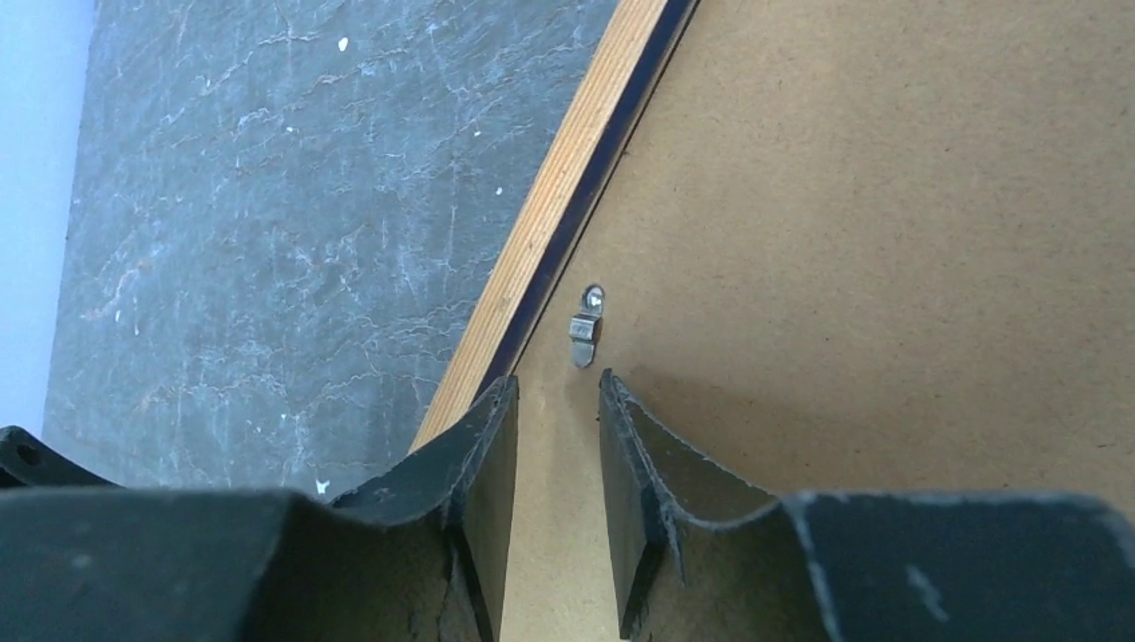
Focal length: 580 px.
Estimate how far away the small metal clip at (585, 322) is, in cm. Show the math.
Actual size ≈ 2.3 cm
Edges: (580, 367), (590, 285)
Size in the image = √((590 - 580)² + (367 - 285)²) = 83 px
Depth = focal length · actual size / size in the image = 580 · 2.3 / 83 = 16.1 cm
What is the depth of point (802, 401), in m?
0.130
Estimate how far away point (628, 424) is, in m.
0.106
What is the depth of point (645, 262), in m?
0.153
